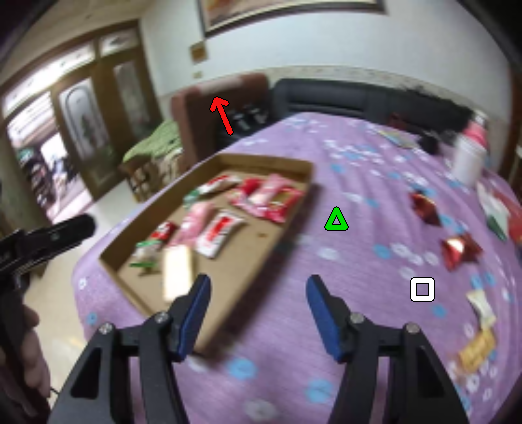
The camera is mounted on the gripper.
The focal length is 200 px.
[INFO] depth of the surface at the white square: 161 millimeters
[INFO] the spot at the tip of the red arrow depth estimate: 1212 millimeters
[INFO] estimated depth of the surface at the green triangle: 262 millimeters
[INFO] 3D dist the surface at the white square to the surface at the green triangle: 152 millimeters
